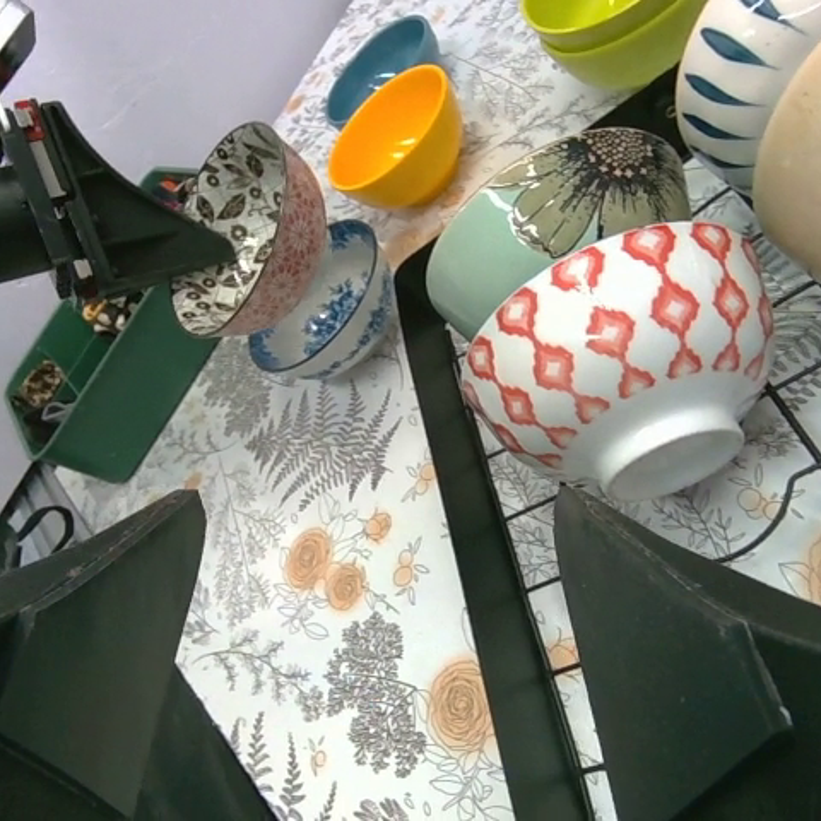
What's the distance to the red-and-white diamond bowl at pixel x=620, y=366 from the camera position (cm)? 20.7
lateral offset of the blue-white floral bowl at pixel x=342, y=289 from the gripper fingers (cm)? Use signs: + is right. -3.0
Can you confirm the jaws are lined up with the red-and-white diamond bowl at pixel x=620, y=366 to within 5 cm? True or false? false
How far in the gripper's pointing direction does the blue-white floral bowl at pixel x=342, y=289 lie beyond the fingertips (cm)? 31.1
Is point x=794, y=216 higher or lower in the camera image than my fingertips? higher
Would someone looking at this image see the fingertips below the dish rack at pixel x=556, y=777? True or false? false
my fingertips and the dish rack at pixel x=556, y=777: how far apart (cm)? 14.6
